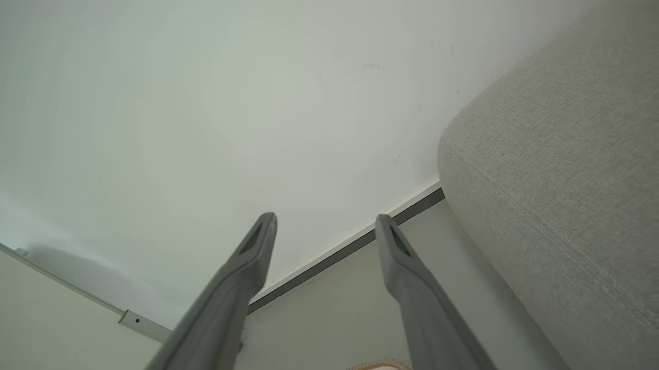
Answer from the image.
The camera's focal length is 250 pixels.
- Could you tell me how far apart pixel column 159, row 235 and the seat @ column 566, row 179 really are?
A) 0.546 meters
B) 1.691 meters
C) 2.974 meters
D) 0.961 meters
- D) 0.961 meters
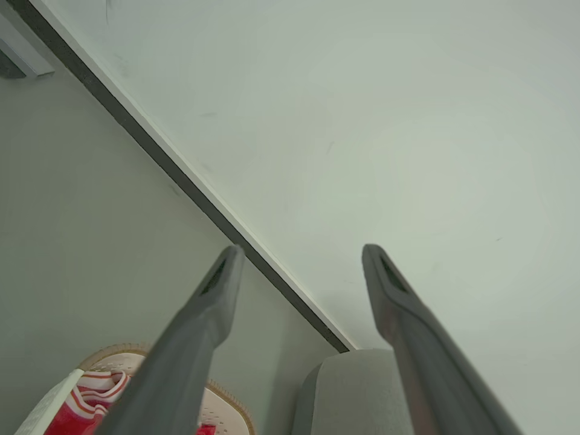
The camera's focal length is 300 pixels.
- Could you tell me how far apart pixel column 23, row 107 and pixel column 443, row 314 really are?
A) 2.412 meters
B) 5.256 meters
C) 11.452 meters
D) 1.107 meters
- D) 1.107 meters
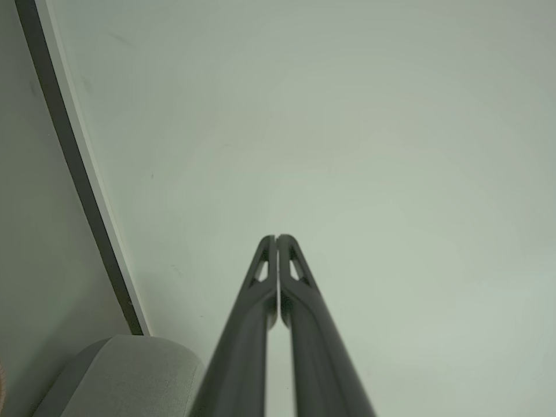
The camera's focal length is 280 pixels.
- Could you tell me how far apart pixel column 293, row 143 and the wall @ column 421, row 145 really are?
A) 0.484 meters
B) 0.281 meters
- B) 0.281 meters
